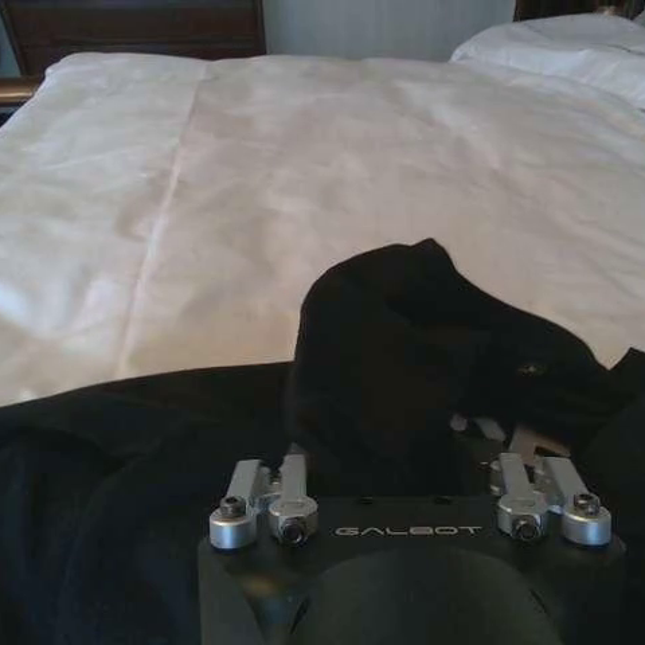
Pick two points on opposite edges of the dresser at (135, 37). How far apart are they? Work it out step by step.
Physical span ≈ 113.5 cm
Endpoints: (10, 37), (264, 37)
Span in pixels = 264 − 10 = 254 px
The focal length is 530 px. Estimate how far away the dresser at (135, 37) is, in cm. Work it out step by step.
Depth = focal length × physical span ÷ span in pixels = 530 × 113.5 ÷ 254 = 236.8 cm
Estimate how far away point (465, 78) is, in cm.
116.7
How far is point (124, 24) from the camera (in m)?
2.435
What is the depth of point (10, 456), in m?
0.220
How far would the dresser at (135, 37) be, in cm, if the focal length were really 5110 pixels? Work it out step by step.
Depth = focal length × physical span ÷ span in pixels = 5110 × 113.5 ÷ 254 = 2283.4 cm
